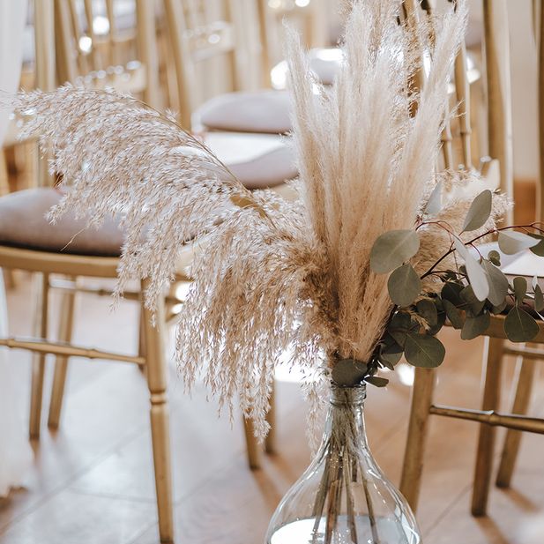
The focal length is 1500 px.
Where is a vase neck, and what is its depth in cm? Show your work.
Location: (346, 415)
Edge pixels: (345, 441), (347, 388)
Size in pixels = sqrt((347 - 345)^2 + (441 - 388)^2) = 53 px
Physical size: about 8.4 cm
Depth = focal length * physical size / size in pixels = 1500 * 8.4 / 53 = 237.7 cm
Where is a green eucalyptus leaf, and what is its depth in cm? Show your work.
Location: (473, 271)
Edge pixels: (456, 235), (486, 299)
Size in pixels = sqrt((486 - 456)^2 + (299 - 235)^2) = 71 px
Physical size: about 10.2 cm
Depth = focal length * physical size / size in pixels = 1500 * 10.2 / 71 = 215.5 cm
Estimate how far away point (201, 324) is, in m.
2.25
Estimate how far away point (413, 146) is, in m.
2.22
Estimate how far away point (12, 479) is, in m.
3.37
